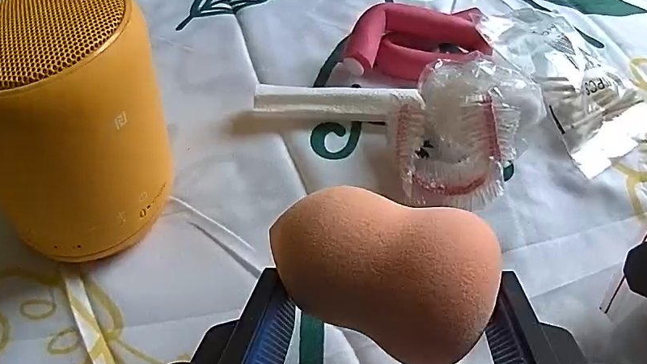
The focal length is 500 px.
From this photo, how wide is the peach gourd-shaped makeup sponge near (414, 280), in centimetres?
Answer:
Something like 3.0 centimetres.
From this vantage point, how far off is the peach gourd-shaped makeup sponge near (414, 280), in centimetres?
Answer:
Close to 9.5 centimetres.
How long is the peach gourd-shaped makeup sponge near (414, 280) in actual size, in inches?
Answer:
Estimated 1.9 inches.
